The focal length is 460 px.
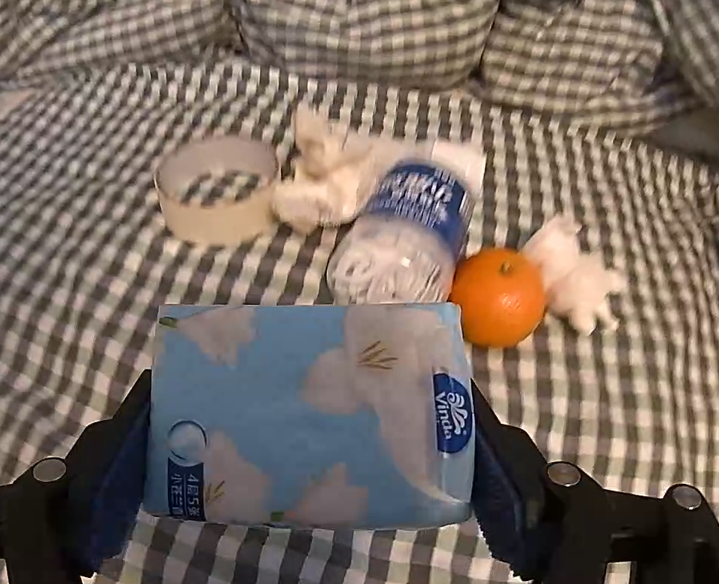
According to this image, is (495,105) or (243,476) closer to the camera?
(243,476)

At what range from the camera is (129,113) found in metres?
0.37

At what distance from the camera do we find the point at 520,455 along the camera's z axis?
85mm

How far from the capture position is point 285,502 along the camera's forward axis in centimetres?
8.7

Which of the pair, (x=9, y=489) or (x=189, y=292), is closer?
(x=9, y=489)

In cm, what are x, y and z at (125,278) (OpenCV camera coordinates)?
(-13.9, -0.7, 25.3)

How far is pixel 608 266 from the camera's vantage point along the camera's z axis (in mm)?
294

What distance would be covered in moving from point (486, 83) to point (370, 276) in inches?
10.99

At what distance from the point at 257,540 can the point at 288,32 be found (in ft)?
1.28

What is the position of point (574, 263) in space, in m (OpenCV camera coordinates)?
(0.128, -0.015, 0.257)

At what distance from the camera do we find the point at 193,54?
40.7 cm

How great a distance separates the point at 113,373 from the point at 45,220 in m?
0.15

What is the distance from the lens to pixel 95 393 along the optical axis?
0.21m

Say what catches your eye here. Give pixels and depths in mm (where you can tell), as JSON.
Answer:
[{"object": "blue tissue pack", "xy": [309, 413], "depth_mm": 93}, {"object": "tape roll", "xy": [217, 196]}, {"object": "checked bedspread", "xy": [647, 430], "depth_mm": 219}]

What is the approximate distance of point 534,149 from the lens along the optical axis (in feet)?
1.17

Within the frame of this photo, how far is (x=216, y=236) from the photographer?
27.0 cm

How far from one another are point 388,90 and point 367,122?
0.05 meters

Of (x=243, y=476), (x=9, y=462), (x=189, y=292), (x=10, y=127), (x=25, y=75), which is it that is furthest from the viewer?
(x=25, y=75)
